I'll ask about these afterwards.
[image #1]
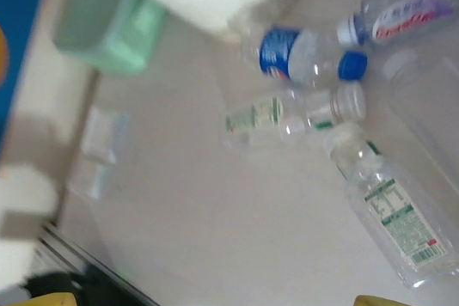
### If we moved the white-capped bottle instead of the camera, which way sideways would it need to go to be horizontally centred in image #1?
left

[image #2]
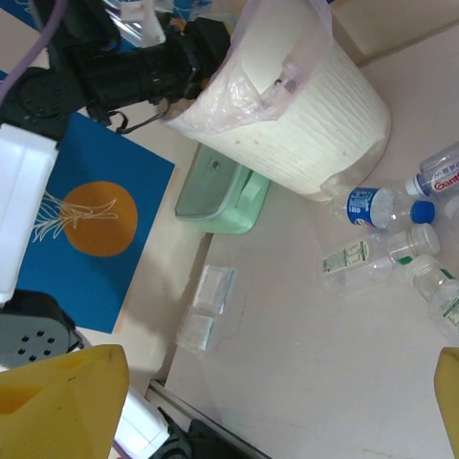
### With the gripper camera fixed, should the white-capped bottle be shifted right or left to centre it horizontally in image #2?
left

